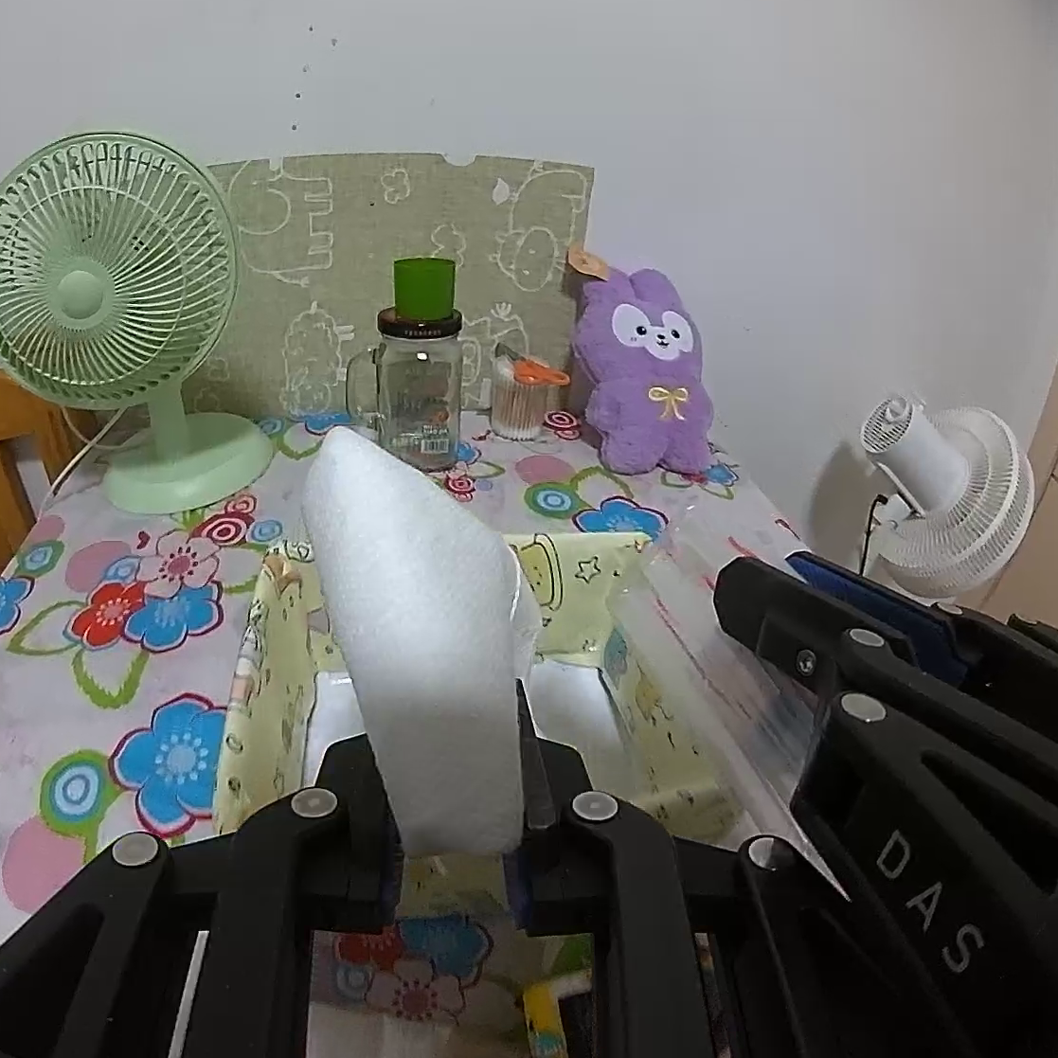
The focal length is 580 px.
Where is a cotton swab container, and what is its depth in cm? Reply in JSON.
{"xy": [521, 406], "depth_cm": 56.3}
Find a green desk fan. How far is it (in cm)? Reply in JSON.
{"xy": [107, 316], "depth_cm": 32.4}
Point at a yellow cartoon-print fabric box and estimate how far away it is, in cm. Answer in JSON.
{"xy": [592, 582], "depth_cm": 29.8}
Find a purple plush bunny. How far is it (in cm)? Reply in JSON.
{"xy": [649, 378], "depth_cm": 51.1}
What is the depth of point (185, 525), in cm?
45.3
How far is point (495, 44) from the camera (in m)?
0.408
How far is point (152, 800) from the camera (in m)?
0.256
